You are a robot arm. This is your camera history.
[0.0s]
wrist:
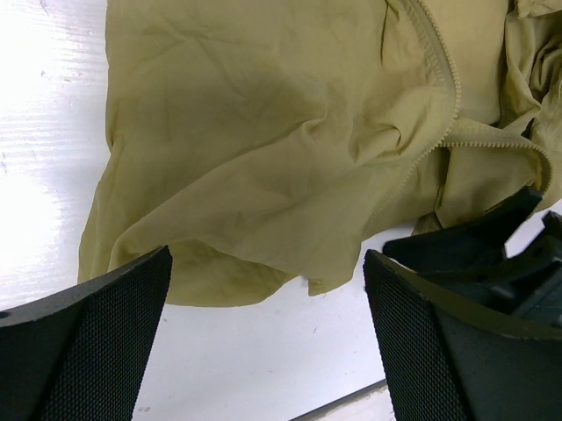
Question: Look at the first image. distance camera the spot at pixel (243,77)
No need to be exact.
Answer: 21 centimetres

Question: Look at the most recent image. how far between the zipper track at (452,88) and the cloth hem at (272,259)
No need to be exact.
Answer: 18 centimetres

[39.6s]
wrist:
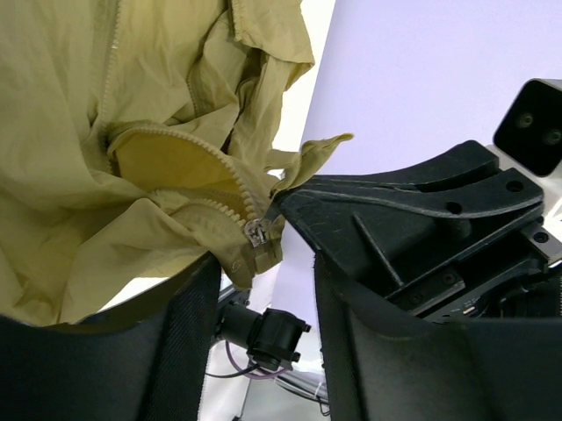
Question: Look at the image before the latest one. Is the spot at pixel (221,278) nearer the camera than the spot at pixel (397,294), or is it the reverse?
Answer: The spot at pixel (397,294)

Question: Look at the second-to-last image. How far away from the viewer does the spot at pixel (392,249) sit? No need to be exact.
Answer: 30 centimetres

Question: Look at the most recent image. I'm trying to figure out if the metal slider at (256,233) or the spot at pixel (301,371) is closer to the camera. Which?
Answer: The metal slider at (256,233)

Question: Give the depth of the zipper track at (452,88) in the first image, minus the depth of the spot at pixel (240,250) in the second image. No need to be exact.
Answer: 11 centimetres

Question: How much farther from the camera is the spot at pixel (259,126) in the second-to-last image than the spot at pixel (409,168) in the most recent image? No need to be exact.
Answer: 5 centimetres

